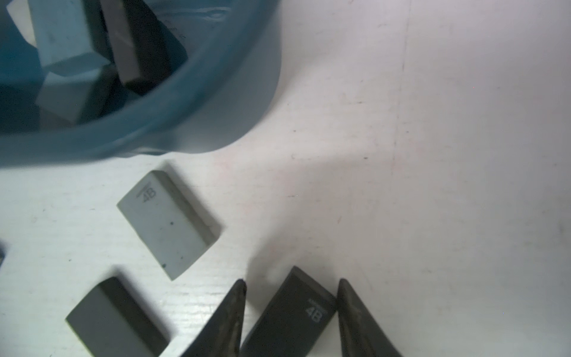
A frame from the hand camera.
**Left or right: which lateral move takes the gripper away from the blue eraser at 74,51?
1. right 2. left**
1

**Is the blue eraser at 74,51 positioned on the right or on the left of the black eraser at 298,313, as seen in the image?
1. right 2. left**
2

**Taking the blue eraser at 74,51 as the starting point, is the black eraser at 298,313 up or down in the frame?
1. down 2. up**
1

